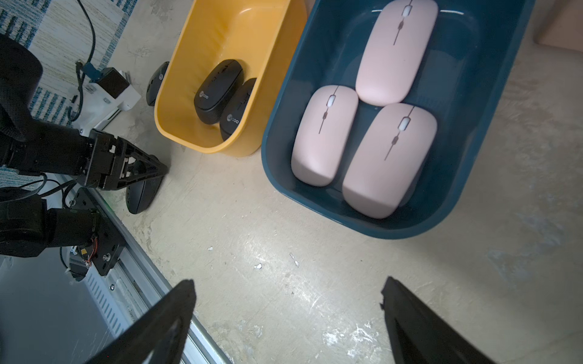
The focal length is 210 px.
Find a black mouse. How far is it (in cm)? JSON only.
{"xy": [223, 81], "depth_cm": 29.8}
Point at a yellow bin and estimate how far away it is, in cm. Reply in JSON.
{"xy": [250, 32], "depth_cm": 32.6}
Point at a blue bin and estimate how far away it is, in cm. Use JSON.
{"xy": [478, 31], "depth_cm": 20.1}
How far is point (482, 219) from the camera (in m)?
0.181
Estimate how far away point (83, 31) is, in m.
0.493
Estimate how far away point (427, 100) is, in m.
0.211
